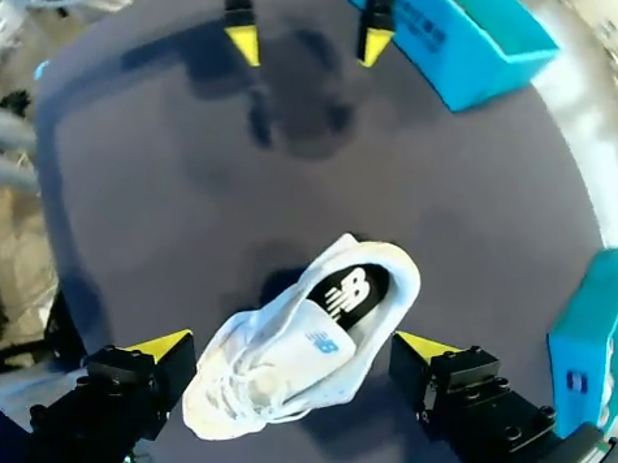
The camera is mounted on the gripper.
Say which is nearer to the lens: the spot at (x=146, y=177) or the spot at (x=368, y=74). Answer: The spot at (x=146, y=177).
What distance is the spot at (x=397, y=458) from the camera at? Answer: Roughly 10.9in.
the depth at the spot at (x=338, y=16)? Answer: Roughly 14.4in.
